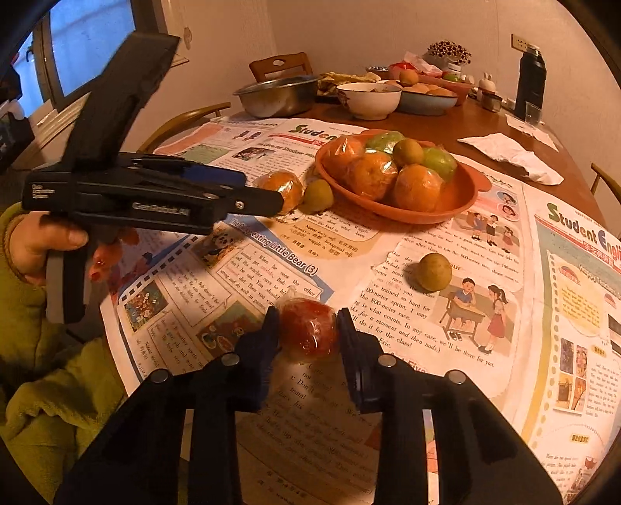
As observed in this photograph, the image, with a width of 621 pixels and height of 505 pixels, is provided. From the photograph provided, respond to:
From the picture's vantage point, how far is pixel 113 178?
0.260 ft

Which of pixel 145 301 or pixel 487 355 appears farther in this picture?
pixel 145 301

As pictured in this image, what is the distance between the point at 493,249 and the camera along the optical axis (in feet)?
0.485

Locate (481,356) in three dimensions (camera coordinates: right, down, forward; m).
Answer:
(0.100, 0.058, 0.101)

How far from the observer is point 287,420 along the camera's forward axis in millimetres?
97

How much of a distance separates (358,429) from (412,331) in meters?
0.061

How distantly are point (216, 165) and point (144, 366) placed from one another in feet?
0.857

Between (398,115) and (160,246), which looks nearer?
(160,246)

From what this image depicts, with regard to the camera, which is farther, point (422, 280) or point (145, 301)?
point (145, 301)

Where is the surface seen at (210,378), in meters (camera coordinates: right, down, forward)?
(-0.032, 0.041, 0.067)

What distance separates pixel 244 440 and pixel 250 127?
1.481ft

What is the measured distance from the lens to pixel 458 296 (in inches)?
5.09

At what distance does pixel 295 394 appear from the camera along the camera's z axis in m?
0.106

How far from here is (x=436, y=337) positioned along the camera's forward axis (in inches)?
4.57

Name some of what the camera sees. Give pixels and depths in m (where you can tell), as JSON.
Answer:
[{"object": "orange-brown plate", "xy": [461, 202]}, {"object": "wrapped orange", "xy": [281, 186]}, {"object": "small green fruit", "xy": [317, 195], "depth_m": 0.182}, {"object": "wrapped red fruit", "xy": [308, 328], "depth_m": 0.107}]

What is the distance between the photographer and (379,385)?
70 millimetres

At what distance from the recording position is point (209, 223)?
11.1 centimetres

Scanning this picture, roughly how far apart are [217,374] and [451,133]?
43.7 cm
